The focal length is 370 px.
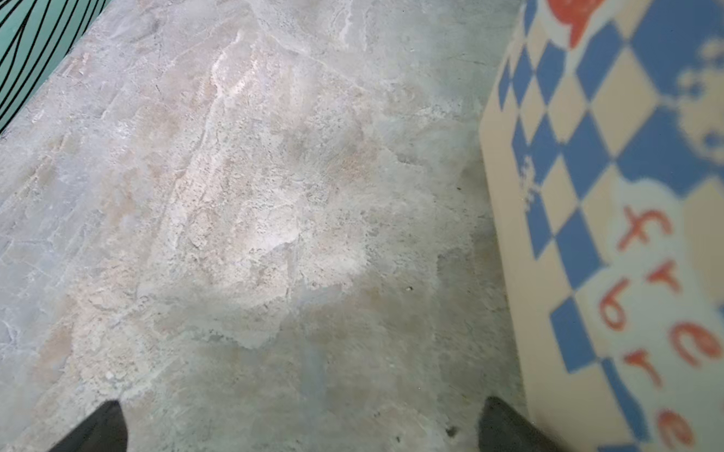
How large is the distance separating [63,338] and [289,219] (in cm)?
11.5

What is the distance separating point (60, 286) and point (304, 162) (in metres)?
0.137

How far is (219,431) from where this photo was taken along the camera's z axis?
141 mm

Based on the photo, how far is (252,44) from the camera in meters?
0.258

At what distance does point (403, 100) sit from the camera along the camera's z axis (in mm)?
244

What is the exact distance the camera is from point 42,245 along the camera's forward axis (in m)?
0.165

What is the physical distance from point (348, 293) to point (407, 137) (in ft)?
0.333

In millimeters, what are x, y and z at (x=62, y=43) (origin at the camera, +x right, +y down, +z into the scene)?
(-268, -153, 280)

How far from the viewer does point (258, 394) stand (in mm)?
149

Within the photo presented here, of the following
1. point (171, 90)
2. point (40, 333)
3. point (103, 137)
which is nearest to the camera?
point (40, 333)

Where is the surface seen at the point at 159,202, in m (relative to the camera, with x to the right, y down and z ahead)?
(-0.111, -0.012, 0.185)

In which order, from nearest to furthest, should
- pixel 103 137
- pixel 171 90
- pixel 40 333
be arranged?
pixel 40 333, pixel 103 137, pixel 171 90

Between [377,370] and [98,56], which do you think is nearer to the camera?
[377,370]

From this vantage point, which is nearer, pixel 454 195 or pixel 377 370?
pixel 377 370

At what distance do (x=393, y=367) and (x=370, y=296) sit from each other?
0.098 ft

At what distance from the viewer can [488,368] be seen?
0.551 ft

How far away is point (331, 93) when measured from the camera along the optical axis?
0.241 metres

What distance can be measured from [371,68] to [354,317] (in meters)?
0.167

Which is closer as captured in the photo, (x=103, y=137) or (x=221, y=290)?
(x=221, y=290)

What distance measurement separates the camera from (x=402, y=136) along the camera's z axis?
0.228 metres

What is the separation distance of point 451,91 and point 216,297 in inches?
7.58

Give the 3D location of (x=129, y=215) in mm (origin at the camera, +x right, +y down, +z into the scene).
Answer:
(-125, -5, 179)

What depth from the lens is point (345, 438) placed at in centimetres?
14.7
